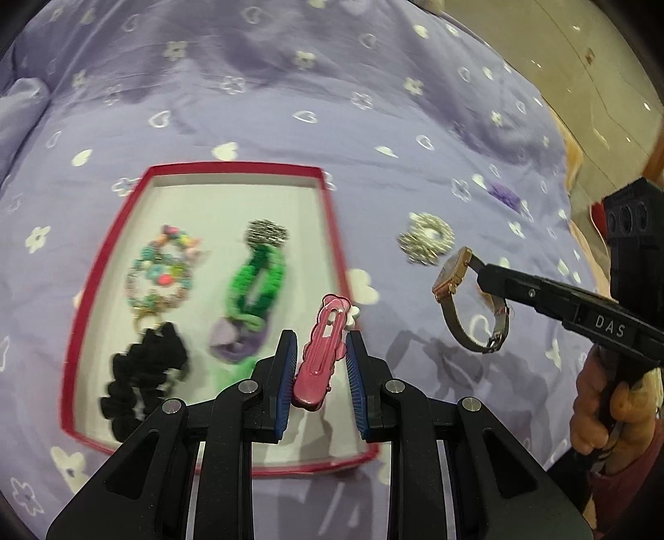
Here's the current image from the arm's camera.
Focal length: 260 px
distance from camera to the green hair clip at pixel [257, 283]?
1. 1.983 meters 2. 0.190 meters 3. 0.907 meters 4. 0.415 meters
2.
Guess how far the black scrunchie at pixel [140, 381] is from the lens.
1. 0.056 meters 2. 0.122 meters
2.
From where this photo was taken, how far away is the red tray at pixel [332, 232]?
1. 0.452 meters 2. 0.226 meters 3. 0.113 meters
2.
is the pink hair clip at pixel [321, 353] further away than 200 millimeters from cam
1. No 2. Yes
1.
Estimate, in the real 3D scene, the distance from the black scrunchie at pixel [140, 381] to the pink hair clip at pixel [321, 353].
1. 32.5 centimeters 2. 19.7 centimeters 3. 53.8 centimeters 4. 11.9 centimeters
4.
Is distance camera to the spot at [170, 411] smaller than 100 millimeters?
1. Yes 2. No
1.
